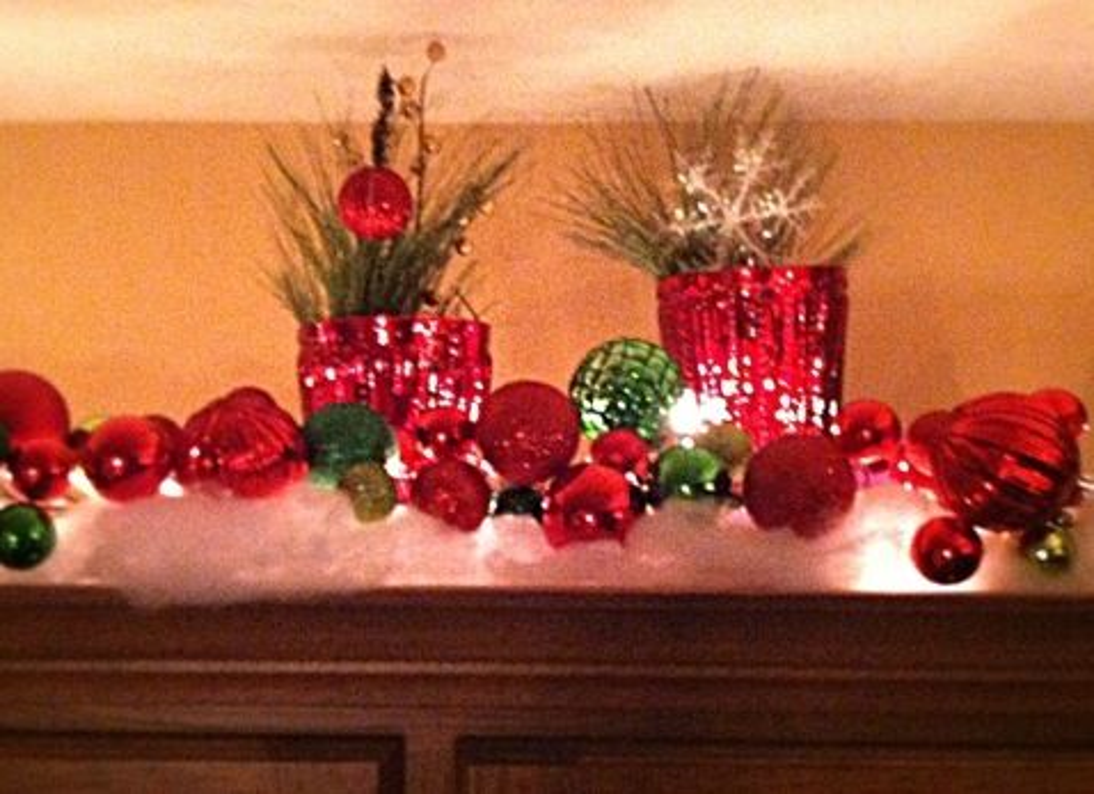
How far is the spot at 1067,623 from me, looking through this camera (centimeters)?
176.4 centimeters
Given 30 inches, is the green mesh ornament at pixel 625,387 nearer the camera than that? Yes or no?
no
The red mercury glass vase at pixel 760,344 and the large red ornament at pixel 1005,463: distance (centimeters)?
30.8 centimeters
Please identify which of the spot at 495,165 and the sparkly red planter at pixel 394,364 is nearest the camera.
the sparkly red planter at pixel 394,364
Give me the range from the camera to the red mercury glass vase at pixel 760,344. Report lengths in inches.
76.7 inches
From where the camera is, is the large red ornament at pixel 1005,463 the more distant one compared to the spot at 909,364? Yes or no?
no
